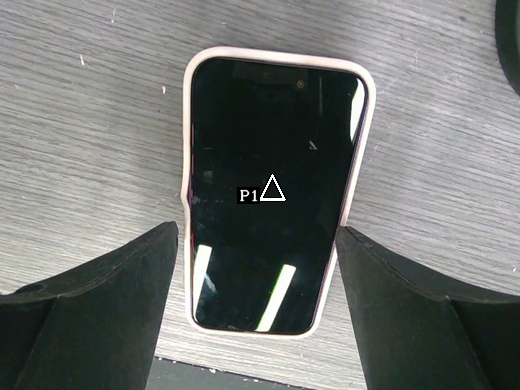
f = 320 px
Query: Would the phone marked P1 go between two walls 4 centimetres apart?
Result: no
